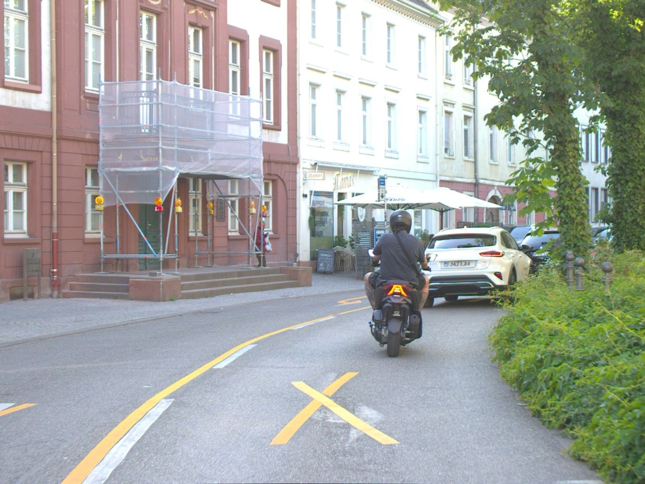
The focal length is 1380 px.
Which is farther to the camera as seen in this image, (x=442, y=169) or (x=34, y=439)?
(x=442, y=169)

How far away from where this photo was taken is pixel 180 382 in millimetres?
13932

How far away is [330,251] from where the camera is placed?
4588 centimetres

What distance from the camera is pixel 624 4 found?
983 inches

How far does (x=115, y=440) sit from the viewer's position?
9701 mm

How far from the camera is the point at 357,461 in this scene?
888cm

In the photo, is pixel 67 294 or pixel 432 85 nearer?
pixel 67 294

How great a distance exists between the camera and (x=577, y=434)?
378 inches

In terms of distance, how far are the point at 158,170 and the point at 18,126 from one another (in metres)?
3.76

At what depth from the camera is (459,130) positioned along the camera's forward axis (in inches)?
2363

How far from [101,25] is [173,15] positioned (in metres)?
3.31

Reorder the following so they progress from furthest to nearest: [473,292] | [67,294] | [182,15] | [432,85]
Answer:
[432,85], [182,15], [67,294], [473,292]

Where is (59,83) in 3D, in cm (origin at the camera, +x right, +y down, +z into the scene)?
(-590, -353, 3090)

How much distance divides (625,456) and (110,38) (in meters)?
27.1

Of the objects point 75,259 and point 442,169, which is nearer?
point 75,259

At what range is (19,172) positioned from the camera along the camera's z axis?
3038 cm

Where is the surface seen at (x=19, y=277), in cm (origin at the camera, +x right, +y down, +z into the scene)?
(-649, 76, 2954)

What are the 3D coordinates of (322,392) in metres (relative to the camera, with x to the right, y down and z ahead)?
(0.00, 1.38, 12.73)

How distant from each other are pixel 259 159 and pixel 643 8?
45.0 feet

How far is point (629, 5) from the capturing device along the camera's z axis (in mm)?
25258

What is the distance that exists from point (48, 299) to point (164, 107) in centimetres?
523

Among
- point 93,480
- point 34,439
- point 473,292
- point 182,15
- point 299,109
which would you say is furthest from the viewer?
point 299,109

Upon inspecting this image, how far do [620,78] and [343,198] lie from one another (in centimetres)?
2289
